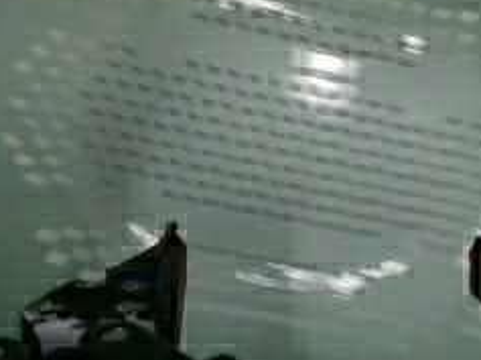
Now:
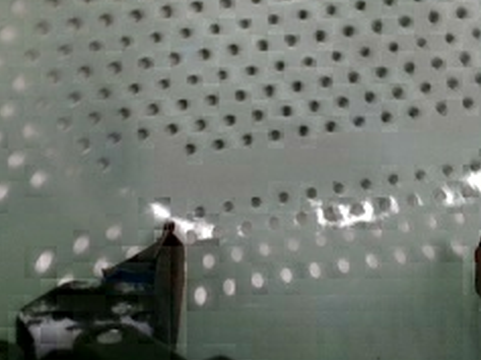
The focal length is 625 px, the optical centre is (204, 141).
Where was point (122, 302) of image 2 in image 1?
on the gripper
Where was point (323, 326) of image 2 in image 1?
out of view
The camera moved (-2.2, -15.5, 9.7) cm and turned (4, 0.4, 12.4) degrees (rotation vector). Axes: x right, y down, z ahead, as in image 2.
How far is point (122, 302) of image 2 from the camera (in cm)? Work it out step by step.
Match in image 1: it moves with the camera, so can't triangulate
Depth by eye: about 11.7 cm
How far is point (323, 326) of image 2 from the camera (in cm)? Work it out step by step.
Match in image 1: out of view, so can't triangulate
Depth by eye: about 17.5 cm
